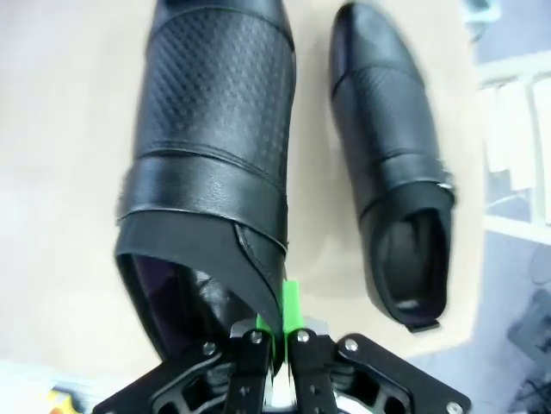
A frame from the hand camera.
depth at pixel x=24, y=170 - 28.9 cm
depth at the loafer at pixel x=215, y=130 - 10.5 cm
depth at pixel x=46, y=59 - 25.1 cm
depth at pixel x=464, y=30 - 23.1 cm
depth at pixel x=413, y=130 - 20.1 cm
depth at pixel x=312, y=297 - 31.6 cm
